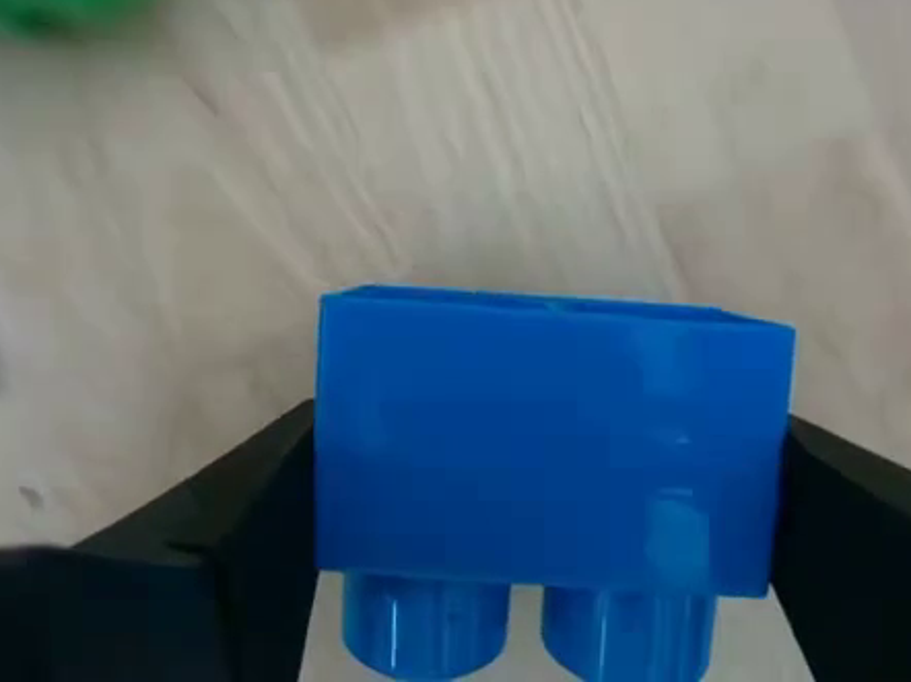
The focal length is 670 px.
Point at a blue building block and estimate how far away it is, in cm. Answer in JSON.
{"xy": [553, 454], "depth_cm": 8.3}
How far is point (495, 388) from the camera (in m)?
0.083
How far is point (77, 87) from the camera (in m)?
0.126
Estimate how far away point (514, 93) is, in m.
0.126
